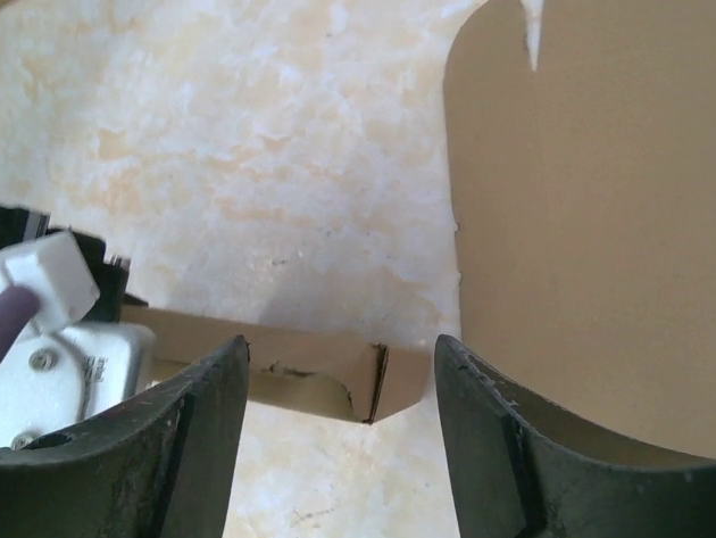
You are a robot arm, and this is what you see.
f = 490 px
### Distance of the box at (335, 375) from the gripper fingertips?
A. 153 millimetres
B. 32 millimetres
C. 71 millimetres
B

